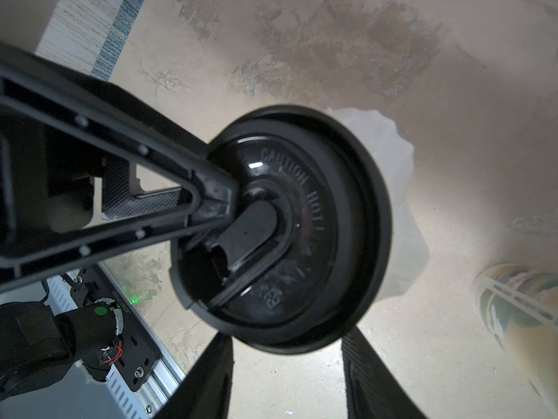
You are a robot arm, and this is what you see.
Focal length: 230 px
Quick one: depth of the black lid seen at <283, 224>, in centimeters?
8.3
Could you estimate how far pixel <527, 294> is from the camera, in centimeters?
13.2
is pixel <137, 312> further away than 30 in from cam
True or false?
false
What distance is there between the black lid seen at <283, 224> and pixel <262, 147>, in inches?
1.1
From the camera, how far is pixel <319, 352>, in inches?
10.1
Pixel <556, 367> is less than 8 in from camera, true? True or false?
true
